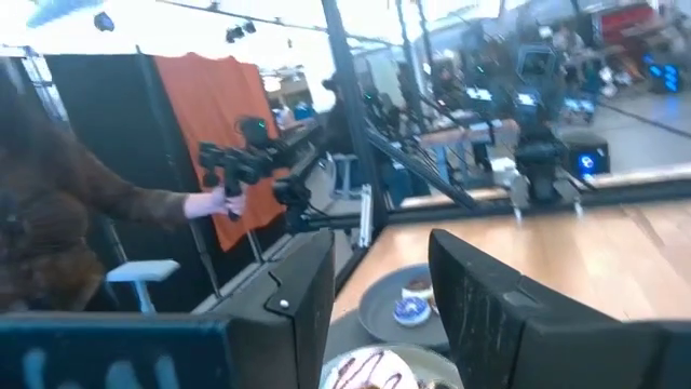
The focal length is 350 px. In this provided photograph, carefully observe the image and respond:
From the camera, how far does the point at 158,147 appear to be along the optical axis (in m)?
2.019

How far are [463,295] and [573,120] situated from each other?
586 mm

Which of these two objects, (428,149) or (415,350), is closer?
(415,350)

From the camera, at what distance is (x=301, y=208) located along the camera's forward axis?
957mm

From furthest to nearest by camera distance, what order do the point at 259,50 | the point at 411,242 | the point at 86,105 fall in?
the point at 259,50 → the point at 86,105 → the point at 411,242

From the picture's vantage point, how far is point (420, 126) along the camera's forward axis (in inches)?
95.64

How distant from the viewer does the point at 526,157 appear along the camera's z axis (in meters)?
0.696

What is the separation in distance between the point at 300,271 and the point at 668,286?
1.796 feet

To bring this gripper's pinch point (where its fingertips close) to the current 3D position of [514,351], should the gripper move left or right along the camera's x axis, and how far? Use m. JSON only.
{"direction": "right", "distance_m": 0.021}

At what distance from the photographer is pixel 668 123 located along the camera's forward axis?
342.4 cm

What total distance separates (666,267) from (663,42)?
4.501 meters

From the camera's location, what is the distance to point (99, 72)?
1810 millimetres

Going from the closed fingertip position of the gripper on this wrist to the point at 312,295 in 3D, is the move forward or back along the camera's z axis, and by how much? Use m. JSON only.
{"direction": "back", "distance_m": 0.033}

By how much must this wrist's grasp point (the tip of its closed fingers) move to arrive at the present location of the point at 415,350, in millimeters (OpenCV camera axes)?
(68, 158, 286)

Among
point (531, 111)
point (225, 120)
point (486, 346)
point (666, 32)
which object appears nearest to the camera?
point (486, 346)

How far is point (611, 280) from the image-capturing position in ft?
1.525

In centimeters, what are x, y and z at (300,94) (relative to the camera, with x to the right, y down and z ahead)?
(-43.2, -96.2, 335.4)

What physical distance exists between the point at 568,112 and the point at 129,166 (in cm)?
202.1

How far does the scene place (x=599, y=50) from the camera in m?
3.768

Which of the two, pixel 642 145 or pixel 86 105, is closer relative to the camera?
pixel 86 105

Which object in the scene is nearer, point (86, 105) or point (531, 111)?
point (531, 111)

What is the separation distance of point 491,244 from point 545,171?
7.89 inches

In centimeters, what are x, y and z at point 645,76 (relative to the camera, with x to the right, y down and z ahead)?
(319.2, -126.7, 369.8)

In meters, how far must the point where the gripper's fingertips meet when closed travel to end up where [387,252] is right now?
0.625

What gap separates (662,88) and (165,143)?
476.9 centimetres

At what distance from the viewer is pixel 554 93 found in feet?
1.749

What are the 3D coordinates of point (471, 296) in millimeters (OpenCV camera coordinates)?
(29, 23, 80)
